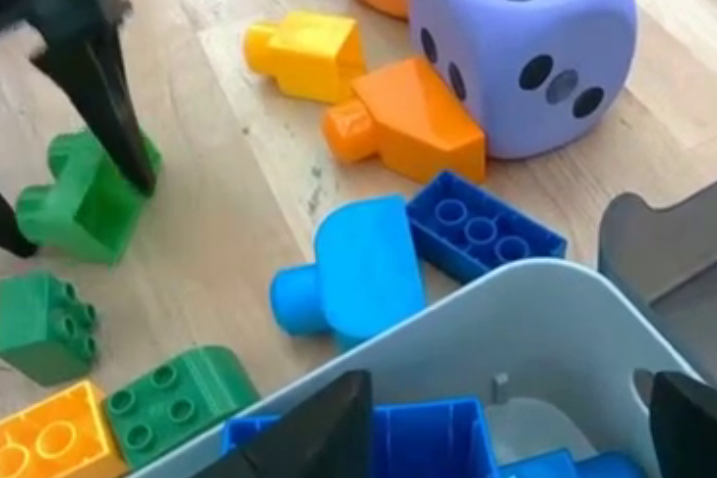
If a level laser beam moves upward across the image from its bottom, which of the small green block @ [42, 316] or the orange-yellow brick @ [12, 453] does it cross first?
the orange-yellow brick
If the frame stays fixed, which way must the picture move to put the small green block @ [42, 316] in the centre, right or left?
right
